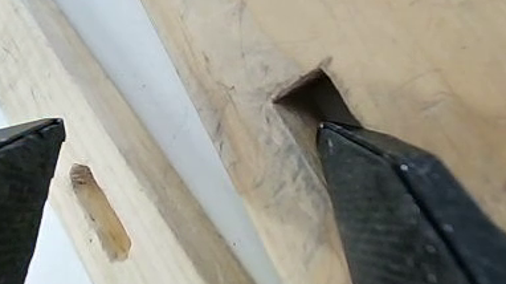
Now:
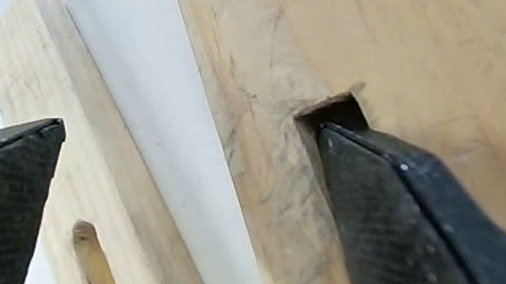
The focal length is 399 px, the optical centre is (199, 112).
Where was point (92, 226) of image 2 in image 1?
[87, 168]
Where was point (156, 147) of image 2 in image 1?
[139, 90]
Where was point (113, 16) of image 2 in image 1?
out of view
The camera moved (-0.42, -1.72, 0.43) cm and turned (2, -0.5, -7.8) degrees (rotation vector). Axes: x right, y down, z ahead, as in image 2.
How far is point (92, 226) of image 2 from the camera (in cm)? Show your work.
In image 1: (87, 168)
Lens distortion: small
With the camera's turn undone = (87, 168) rotated by (-2, 0.5, 7.8) degrees = (83, 167)
Parallax in y = 167 - 226 = -59 px
Pixels from centre = 167 - 112 = 55 px
Depth = (focal length * move down - pixels from centre * move ahead) / parallax = (399 * (-1.72) - 55 * 0.43) / (-59) = (-686.28 - 23.65) / (-59) = -709.93 / (-59) = 12.0 cm
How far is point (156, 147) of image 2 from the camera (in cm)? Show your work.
In image 1: (139, 90)
Lens distortion: small
With the camera's turn undone = (139, 90) rotated by (-2, 0.5, 7.8) degrees = (145, 96)
Parallax in y = 96 - 147 = -51 px
Pixels from centre = 96 - 112 = -16 px
Depth = (focal length * move down - pixels from centre * move ahead) / parallax = (399 * (-1.72) - (-16) * 0.43) / (-51) = (-686.28 - (-6.88)) / (-51) = -679.4 / (-51) = 13.3 cm
